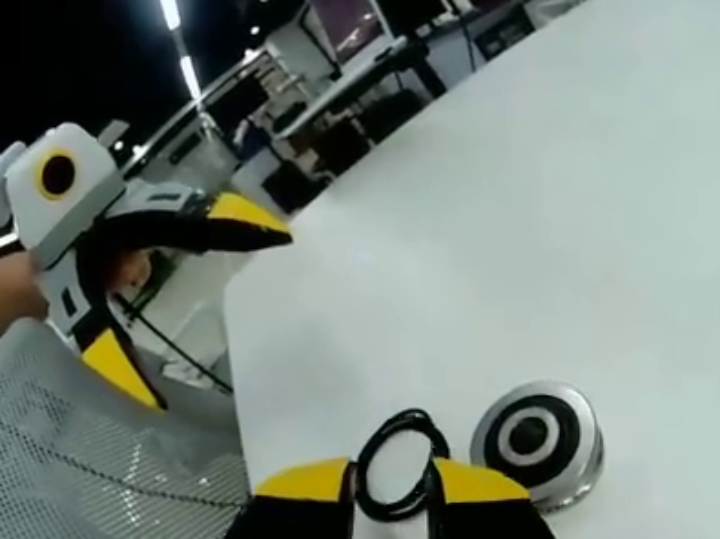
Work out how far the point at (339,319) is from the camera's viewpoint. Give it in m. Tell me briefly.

That's 0.26 m.

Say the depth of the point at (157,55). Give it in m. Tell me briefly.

Looks like 3.08 m.

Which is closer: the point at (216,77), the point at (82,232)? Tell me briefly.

The closer one is the point at (82,232).

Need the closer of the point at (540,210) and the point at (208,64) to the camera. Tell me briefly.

Pretty sure it's the point at (540,210).

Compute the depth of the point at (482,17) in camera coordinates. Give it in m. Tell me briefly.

Maybe 1.59 m.

